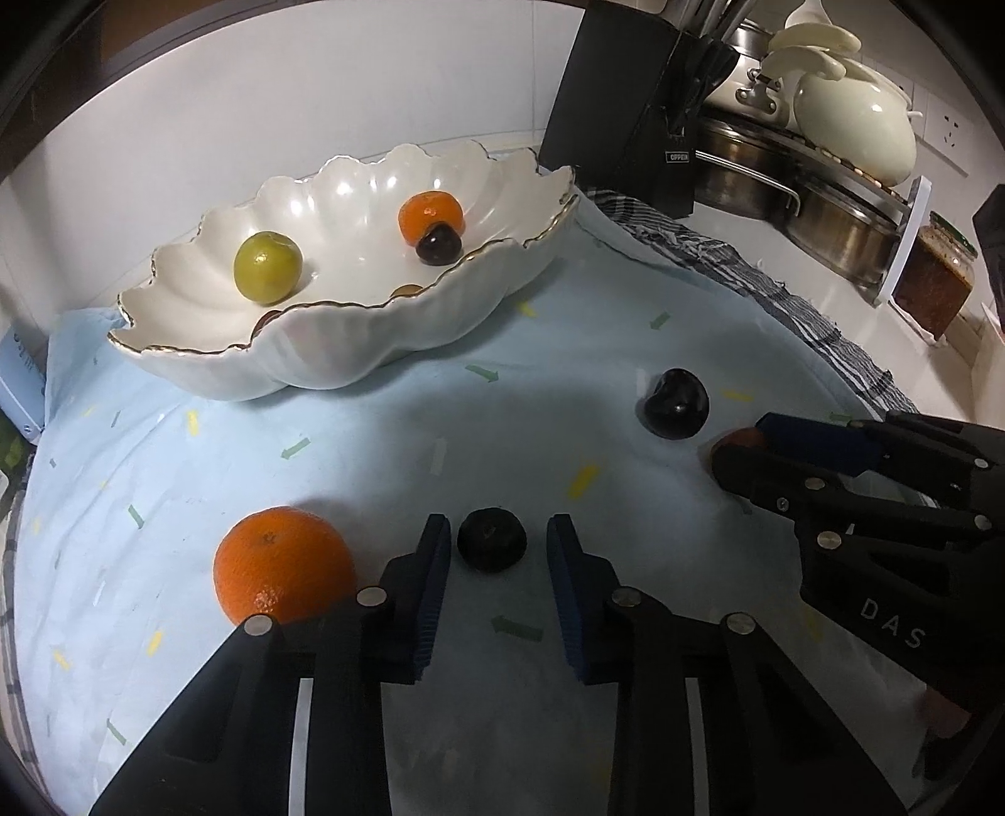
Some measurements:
Q1. Determine the physical width of the black fruit seen at (490,536). (Unit: cm)
A1. 2 centimeters

Q2. What distance separates the white scalloped bowl from the camera?
a) 18 centimeters
b) 12 centimeters
c) 28 centimeters
A2. a

Q3. What depth does the camera see the black fruit seen at (490,536) at?
a) 8 centimeters
b) 12 centimeters
c) 27 centimeters
d) 18 centimeters
A3. b

